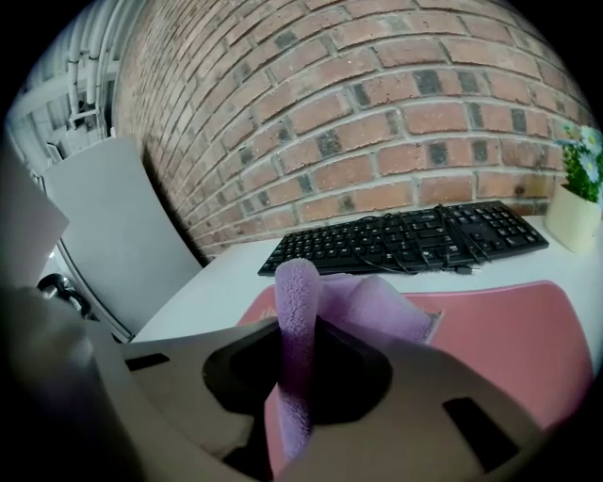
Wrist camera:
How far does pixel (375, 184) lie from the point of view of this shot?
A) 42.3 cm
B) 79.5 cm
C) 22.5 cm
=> C
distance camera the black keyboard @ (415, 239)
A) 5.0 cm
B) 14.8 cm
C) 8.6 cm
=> B
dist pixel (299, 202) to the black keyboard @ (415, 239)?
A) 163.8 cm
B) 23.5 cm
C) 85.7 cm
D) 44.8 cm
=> B
